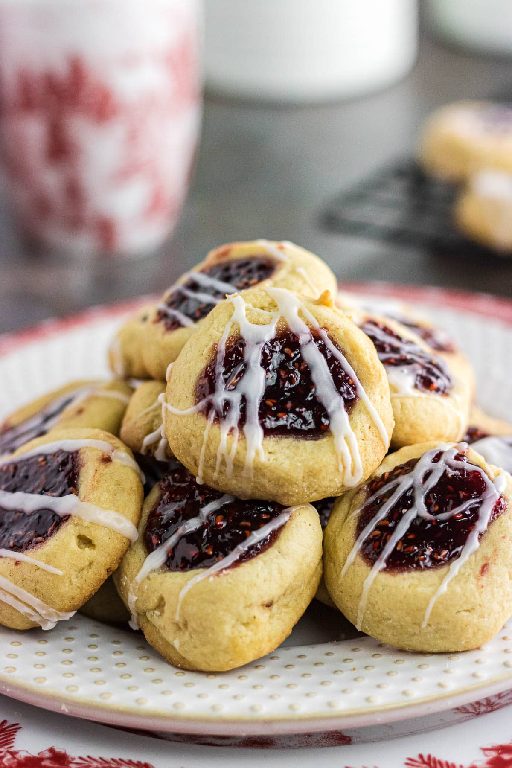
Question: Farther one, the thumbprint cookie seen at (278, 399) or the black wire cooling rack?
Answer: black wire cooling rack

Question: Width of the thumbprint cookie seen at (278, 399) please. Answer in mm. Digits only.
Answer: 48

